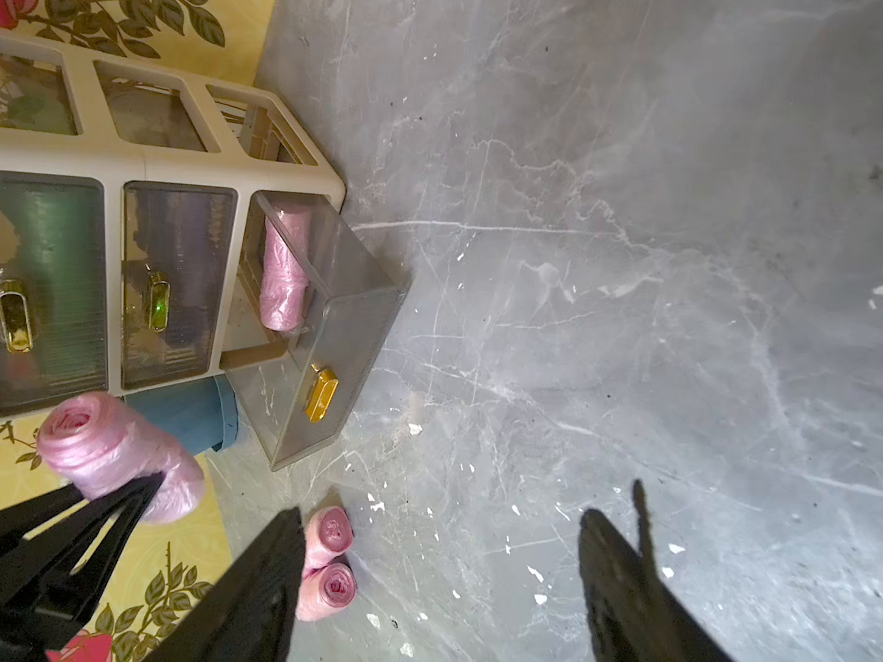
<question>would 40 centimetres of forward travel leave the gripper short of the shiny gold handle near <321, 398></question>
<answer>no</answer>
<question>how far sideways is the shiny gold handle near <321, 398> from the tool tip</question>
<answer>8.3 centimetres to the left</answer>
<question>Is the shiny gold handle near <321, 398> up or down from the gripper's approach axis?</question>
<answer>down</answer>
